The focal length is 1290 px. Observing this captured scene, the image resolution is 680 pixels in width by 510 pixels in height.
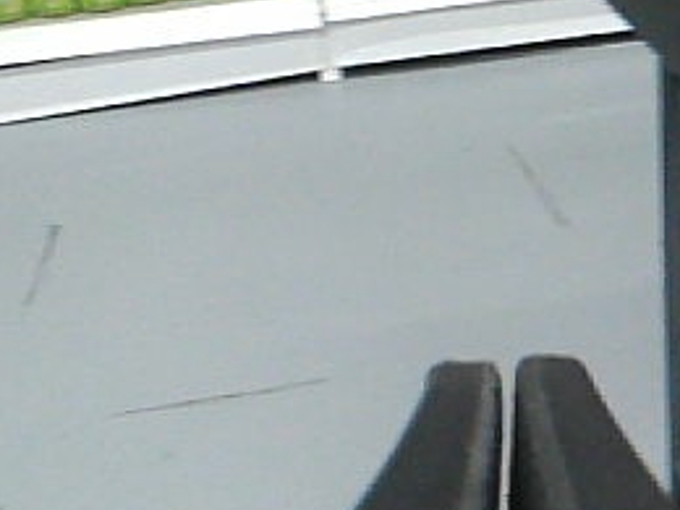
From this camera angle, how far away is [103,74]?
283.5 cm

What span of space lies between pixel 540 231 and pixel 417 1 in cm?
89.3

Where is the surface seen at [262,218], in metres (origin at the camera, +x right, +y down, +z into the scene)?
(-0.136, -0.065, 2.322)

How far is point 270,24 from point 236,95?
0.17 m

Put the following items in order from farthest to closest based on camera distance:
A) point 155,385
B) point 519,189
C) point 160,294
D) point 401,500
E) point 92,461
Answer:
point 519,189
point 160,294
point 155,385
point 92,461
point 401,500

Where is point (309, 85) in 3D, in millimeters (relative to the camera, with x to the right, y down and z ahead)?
(-69, -376, 2869)

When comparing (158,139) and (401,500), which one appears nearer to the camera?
(401,500)

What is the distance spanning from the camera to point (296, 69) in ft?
9.40

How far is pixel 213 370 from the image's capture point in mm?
1905

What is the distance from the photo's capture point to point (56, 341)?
203.5cm

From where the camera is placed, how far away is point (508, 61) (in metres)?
2.87

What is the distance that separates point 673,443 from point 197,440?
0.64 m

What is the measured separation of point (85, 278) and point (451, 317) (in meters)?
0.63

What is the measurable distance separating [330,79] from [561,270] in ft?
3.32

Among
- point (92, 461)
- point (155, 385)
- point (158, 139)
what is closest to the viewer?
point (92, 461)

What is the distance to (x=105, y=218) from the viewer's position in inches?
94.47

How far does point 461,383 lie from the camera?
0.11m

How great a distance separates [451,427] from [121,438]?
68.21 inches

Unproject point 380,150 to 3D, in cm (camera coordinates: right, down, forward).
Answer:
(7.6, -20.2, 250.8)

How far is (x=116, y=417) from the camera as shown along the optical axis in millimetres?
1840

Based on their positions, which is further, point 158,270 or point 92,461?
point 158,270

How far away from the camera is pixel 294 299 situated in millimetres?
2052

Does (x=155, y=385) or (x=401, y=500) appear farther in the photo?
(x=155, y=385)
